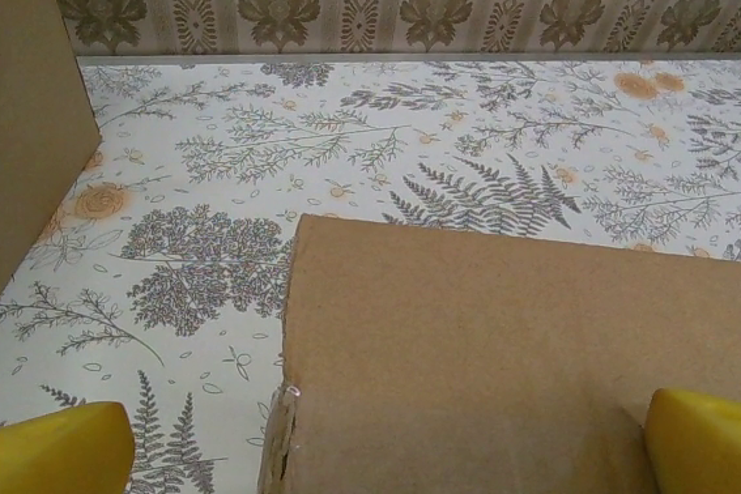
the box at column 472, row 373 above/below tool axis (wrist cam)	up by 0.007 m
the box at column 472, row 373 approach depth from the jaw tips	0.006 m
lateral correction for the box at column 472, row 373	right
